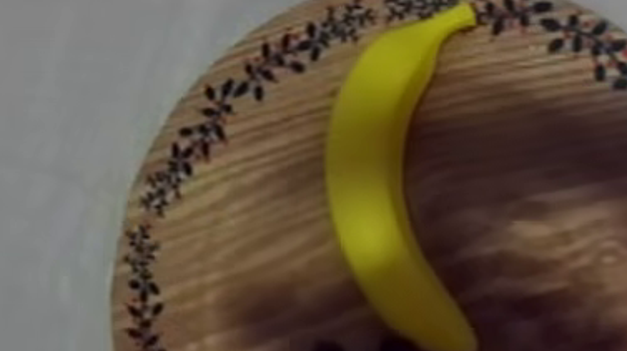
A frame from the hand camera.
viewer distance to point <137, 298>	31.4 centimeters.
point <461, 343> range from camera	24.9 centimeters.
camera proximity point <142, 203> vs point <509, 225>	Point <509, 225>.
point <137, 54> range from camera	34.5 centimeters.
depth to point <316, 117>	29.9 centimeters.
